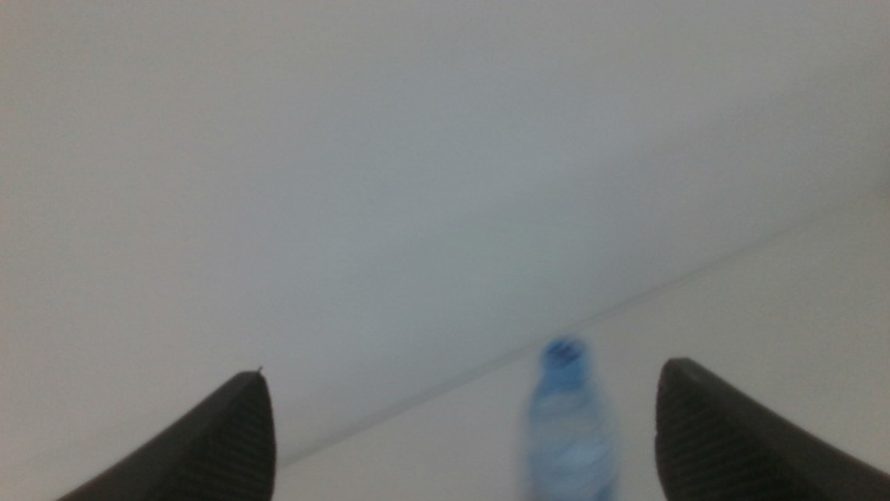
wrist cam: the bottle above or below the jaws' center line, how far Down 8.0 in.
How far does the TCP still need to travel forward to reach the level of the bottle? 10.0 in.
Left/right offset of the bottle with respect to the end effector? Right 3.3 in.
